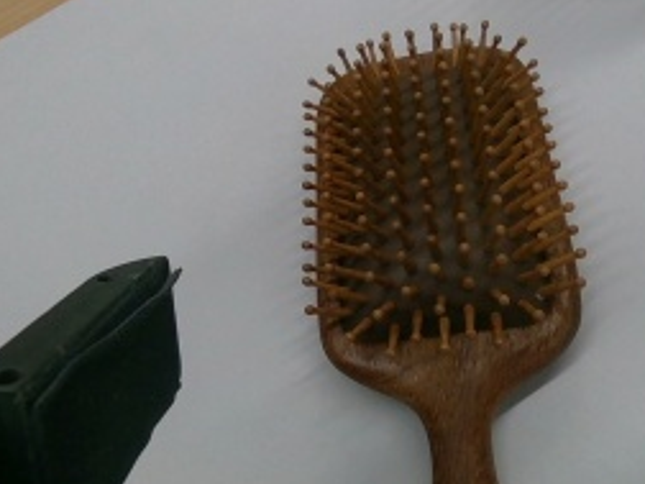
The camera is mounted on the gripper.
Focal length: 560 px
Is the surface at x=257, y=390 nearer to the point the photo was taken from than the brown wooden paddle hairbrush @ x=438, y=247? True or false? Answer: false
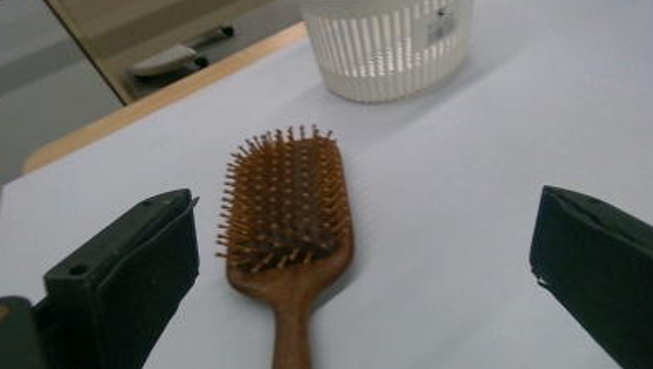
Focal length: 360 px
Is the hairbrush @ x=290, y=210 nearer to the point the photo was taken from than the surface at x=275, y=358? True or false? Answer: false
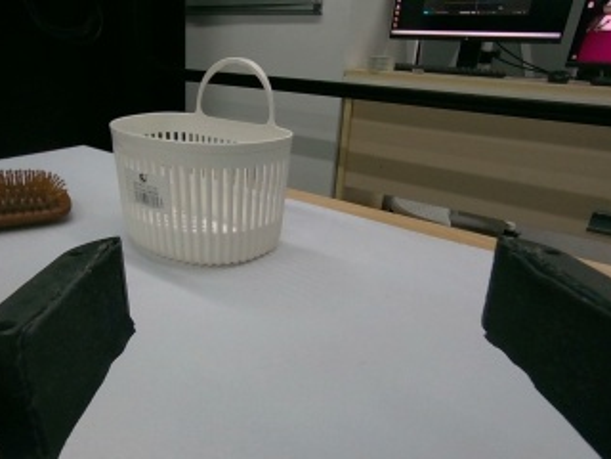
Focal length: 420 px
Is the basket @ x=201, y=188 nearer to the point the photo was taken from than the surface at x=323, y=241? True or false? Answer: true
